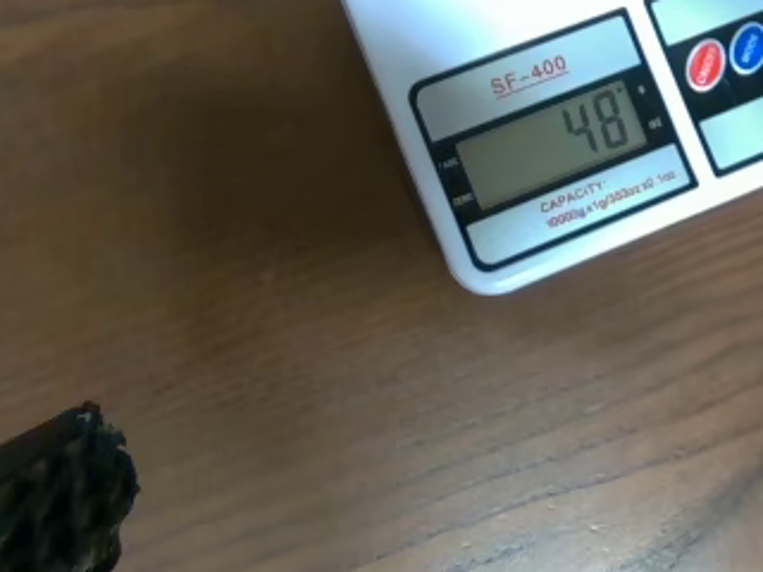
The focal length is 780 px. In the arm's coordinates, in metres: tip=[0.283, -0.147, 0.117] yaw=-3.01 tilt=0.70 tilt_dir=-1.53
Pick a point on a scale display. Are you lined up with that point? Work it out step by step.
Scale display: at (573, 134)
Where the gripper would land if it went straight down: (441, 417)
Error right in the picture ≈ 0.035 m
Error up in the picture ≈ 0.077 m
Picture right, in the arm's axes = (cos(yaw), sin(yaw)) = (cos(-3.01), sin(-3.01)) = (-0.991, -0.131)
Picture up, in the arm's axes = (-sin(yaw), cos(yaw)) = (0.131, -0.991)
Move = error right × picture right + error up × picture up = 0.035 × (-0.991, -0.131) + 0.077 × (0.131, -0.991) = (-0.025, -0.081) m
New position = tip + move = (0.283, -0.147) + (-0.025, -0.081) = (0.258, -0.228) m
Distance to move = √((-0.025)² + (-0.081)²) = 0.085 m
Lined up (within 0.02 m)? 0.085 ≥ 0.02, so no
